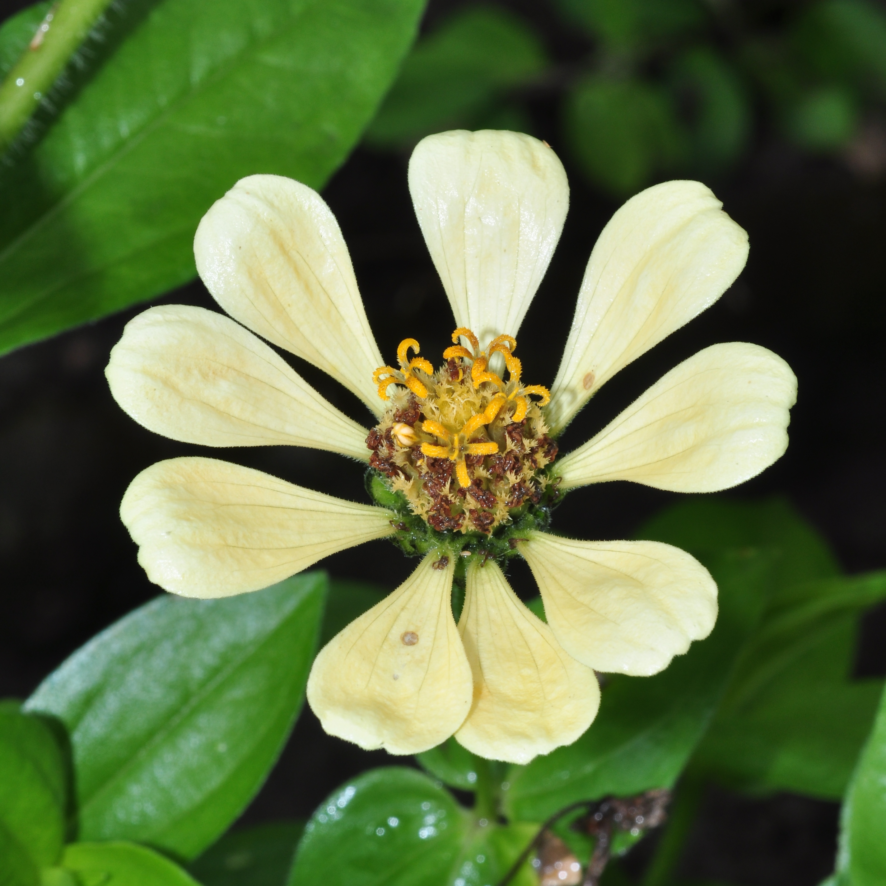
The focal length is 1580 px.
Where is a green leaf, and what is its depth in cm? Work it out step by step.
Location: (183, 711)
Opposite edges: (79, 836), (321, 572)
Apparent size = √((321 - 79)² + (836 - 572)²) = 358 px
Actual size ≈ 2.9 cm
Depth = focal length · actual size / apparent size = 1580 · 2.9 / 358 = 12.8 cm
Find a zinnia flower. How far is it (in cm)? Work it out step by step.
Location: (453, 440)
Opposite edges: (123, 408), (766, 466)
Apparent size = √((766 - 123)² + (466 - 408)²) = 646 px
Actual size ≈ 4.9 cm
Depth = focal length · actual size / apparent size = 1580 · 4.9 / 646 = 12.0 cm
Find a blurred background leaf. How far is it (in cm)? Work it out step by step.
Location: (650, 710)
Opposite edges: (541, 818), (770, 556)
Apparent size = √((770 - 541)² + (818 - 556)²) = 348 px
Actual size ≈ 2.8 cm
Depth = focal length · actual size / apparent size = 1580 · 2.8 / 348 = 12.7 cm
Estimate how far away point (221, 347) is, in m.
0.121
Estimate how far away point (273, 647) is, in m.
0.128
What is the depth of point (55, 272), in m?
0.134
